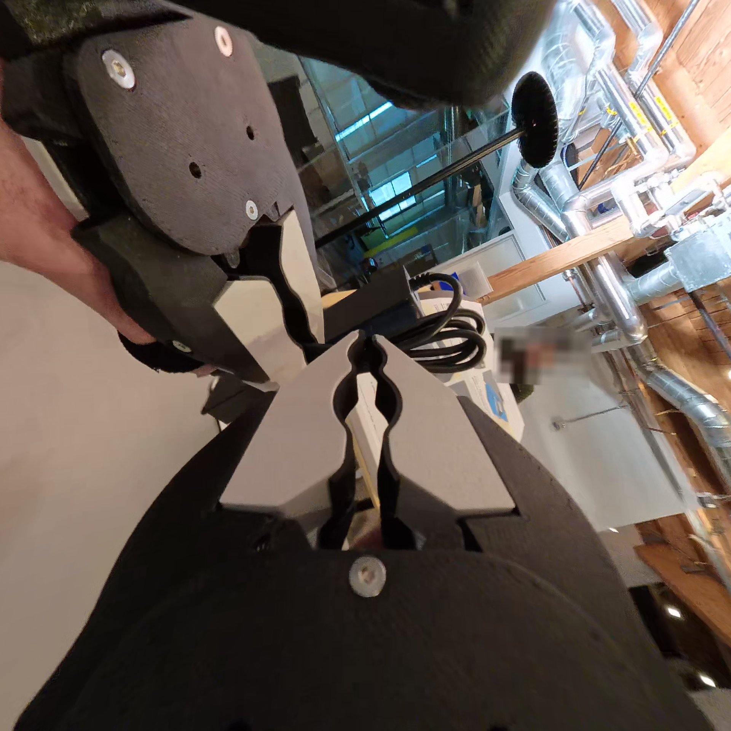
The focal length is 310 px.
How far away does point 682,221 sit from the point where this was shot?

191.6 centimetres

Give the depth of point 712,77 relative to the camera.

212.0 centimetres

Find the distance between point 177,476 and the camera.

6.9 centimetres

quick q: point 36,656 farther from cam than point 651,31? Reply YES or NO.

NO

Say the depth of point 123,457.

27.9 centimetres

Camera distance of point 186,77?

7.8 centimetres

